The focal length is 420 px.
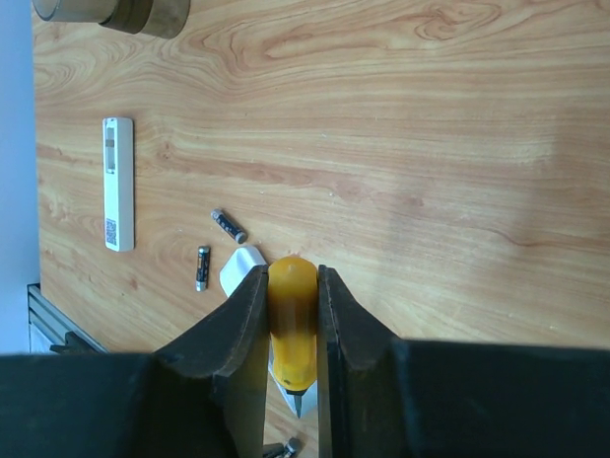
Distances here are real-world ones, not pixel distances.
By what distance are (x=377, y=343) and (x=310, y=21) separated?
26.7 centimetres

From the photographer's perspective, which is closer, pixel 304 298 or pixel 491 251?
pixel 304 298

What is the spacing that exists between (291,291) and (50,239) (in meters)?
0.689

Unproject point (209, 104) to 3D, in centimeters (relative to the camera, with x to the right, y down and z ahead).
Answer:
(-8.5, -11.1, 37.2)

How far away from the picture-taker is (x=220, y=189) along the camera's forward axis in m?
0.372

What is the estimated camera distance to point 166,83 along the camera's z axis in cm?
41.5

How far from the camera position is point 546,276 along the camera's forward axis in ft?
0.688

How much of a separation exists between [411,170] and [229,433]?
21.4 cm

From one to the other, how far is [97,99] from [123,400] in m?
0.577

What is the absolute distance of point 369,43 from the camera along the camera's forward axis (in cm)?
26.2

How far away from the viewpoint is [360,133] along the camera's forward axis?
0.894 ft

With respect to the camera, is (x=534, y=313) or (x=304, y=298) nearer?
(x=304, y=298)

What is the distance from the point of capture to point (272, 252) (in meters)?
0.336

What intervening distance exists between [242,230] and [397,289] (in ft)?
0.485

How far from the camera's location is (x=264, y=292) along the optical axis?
0.118 metres

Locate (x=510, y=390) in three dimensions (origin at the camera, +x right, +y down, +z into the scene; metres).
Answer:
(0.016, 0.012, 0.033)

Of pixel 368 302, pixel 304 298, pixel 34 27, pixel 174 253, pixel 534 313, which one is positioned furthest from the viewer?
pixel 34 27

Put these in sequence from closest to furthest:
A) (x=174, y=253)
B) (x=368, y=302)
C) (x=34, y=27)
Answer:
(x=368, y=302), (x=174, y=253), (x=34, y=27)

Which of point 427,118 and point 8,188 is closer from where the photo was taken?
point 427,118

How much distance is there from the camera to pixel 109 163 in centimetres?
46.9

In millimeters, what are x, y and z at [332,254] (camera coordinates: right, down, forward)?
(19, 17, 296)

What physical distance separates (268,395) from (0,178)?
2.094ft

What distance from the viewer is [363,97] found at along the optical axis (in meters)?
0.269
